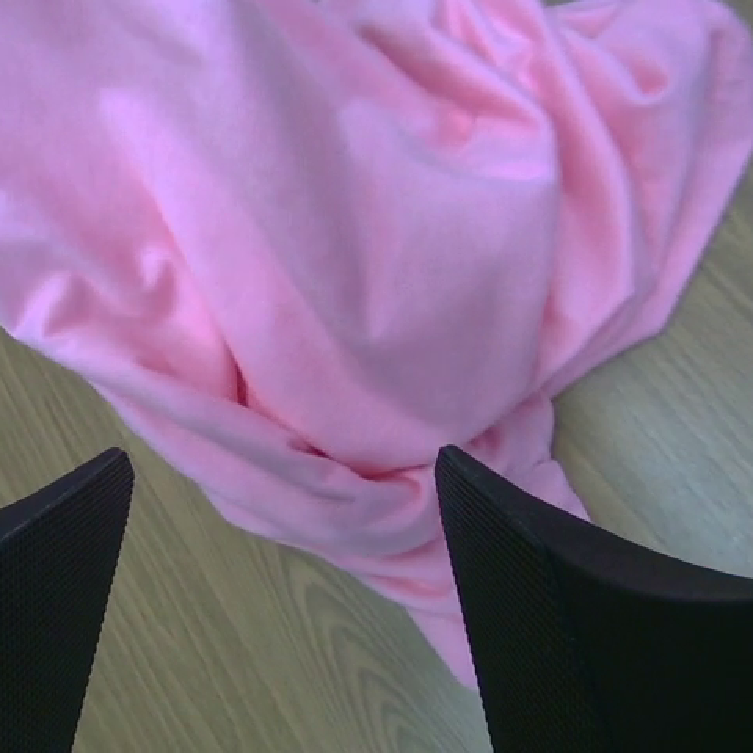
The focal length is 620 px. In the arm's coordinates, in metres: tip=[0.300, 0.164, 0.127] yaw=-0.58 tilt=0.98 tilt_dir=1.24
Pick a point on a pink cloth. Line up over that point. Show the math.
Pink cloth: pixel (419, 278)
Going straight down, the gripper lands at: (335, 451)
Offset right in the image ≈ 0.027 m
Offset up in the image ≈ 0.050 m
Image right, in the arm's axes = (cos(yaw), sin(yaw)) = (cos(-0.58), sin(-0.58)) = (0.836, -0.548)
Image up, in the arm's axes = (-sin(yaw), cos(yaw)) = (0.548, 0.836)
Move = offset right × image right + offset up × image up = 0.027 × (0.836, -0.548) + 0.050 × (0.548, 0.836) = (0.050, 0.027) m
Goal = tip + move = (0.300, 0.164) + (0.050, 0.027) = (0.350, 0.191) m
Length of the move = √(0.050² + 0.027²) = 0.057 m
Lined up before the move (within 0.02 m)? 0.057 ≥ 0.02, so no
